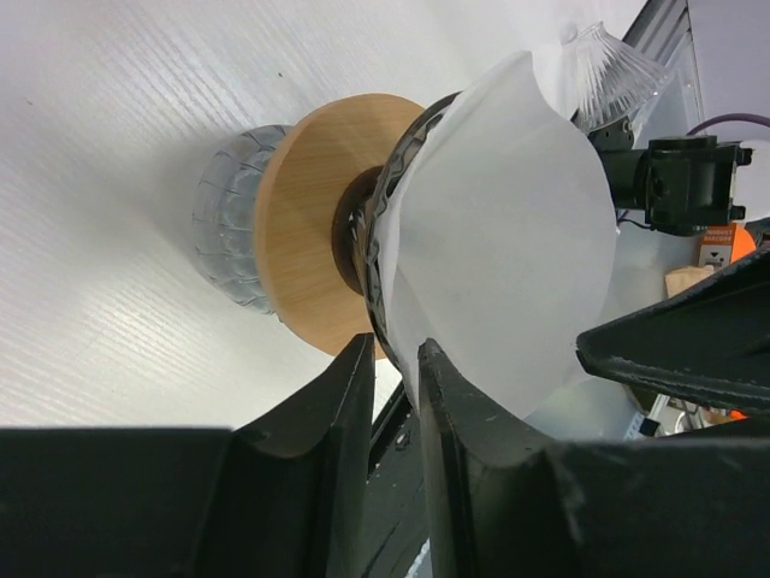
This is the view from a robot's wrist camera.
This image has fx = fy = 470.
The lateral shift required before the jaws line up with the wooden disc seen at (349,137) is 0.7 in left.
For the fingertips to be even with the wooden disc, the arm must advance 3.5 in.
